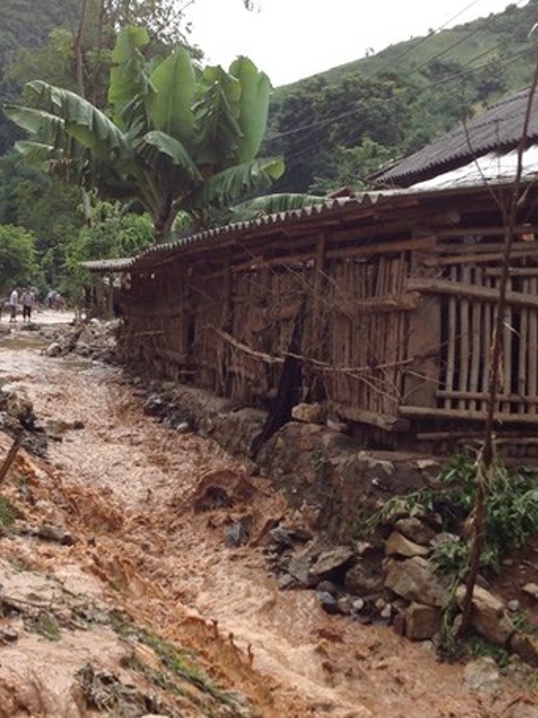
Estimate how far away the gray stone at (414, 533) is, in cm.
646.5
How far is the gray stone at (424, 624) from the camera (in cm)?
590.6
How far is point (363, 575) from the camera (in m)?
6.59
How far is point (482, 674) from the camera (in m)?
5.43
